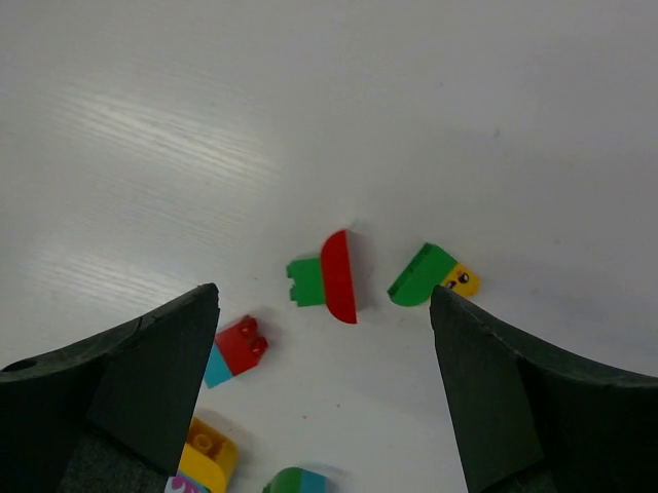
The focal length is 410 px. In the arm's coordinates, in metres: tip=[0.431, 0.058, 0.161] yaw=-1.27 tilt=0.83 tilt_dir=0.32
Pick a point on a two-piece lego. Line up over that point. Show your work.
Two-piece lego: pixel (239, 348)
Spot straight below the gripper: (335, 263)
Offset right in the image ≈ -0.065 m
Offset up in the image ≈ -0.057 m
Image right, in the arm's axes = (cos(yaw), sin(yaw)) = (cos(-1.27), sin(-1.27)) = (0.296, -0.955)
Image up, in the arm's axes = (-sin(yaw), cos(yaw)) = (0.955, 0.296)
Move = offset right × image right + offset up × image up = -0.065 × (0.296, -0.955) + (-0.057) × (0.955, 0.296) = (-0.074, 0.045) m
New position = tip + move = (0.431, 0.058) + (-0.074, 0.045) = (0.357, 0.103) m
Length of the move = √((-0.074)² + 0.045²) = 0.087 m
Lined up before the move (within 0.02 m)? 0.087 ≥ 0.02, so no
